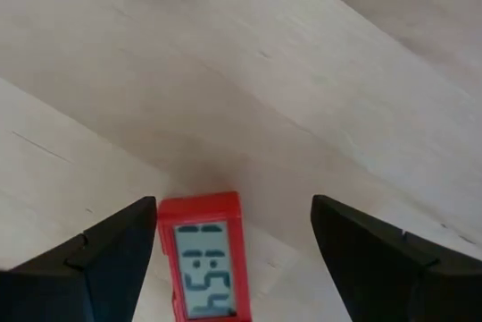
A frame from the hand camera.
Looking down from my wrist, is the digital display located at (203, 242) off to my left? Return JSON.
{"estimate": true}

